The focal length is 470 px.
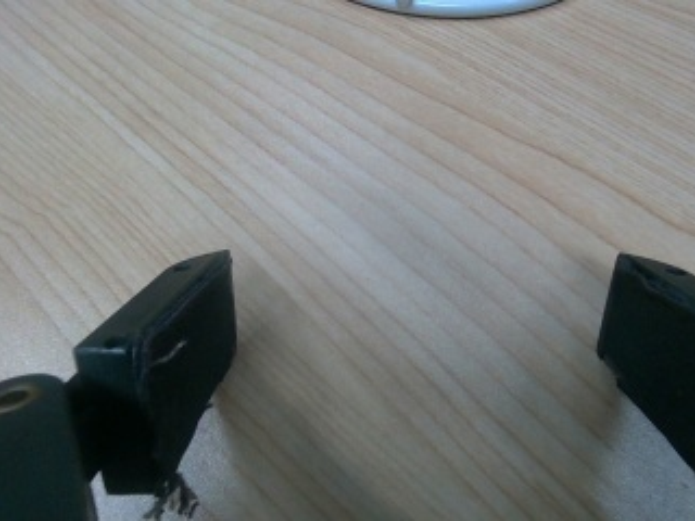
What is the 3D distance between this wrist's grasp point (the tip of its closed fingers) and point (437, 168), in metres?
0.04

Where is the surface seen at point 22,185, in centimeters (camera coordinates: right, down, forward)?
(-8.7, -2.0, 13.0)

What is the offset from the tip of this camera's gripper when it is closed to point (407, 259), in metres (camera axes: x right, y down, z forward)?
(0.000, -0.007, 0.002)

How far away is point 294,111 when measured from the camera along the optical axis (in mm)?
138

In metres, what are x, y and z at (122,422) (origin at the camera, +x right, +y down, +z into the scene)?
(-0.030, 0.022, 0.064)

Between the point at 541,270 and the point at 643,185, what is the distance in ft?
0.13

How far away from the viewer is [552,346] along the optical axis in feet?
0.34

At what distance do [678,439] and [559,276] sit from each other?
0.155 feet

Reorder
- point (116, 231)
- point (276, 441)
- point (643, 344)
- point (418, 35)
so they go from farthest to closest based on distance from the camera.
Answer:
point (418, 35) > point (116, 231) > point (276, 441) > point (643, 344)

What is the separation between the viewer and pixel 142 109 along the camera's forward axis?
141 mm

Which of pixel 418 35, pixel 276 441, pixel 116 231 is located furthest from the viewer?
pixel 418 35

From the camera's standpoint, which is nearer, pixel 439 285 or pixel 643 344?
pixel 643 344

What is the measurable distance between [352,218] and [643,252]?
72mm

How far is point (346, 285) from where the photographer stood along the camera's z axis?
4.41 inches

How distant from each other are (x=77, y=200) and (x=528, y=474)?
0.13m

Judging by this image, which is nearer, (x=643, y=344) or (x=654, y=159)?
(x=643, y=344)

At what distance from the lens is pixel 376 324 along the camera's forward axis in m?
0.11

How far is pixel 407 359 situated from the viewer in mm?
103

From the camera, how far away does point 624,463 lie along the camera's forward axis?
0.300 ft

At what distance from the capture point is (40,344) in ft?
0.36

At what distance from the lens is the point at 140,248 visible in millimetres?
119

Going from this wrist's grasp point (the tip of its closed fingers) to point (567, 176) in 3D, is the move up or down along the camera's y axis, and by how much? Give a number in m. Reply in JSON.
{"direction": "up", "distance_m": 0.029}

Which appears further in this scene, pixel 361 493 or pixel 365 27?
pixel 365 27

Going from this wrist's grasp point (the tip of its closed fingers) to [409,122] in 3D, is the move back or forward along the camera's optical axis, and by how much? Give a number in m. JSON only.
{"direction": "forward", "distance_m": 0.022}

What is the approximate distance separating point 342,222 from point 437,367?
0.04 meters

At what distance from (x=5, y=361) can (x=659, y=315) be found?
131 millimetres

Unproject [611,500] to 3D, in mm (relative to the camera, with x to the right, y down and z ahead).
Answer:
(51, 47, 89)
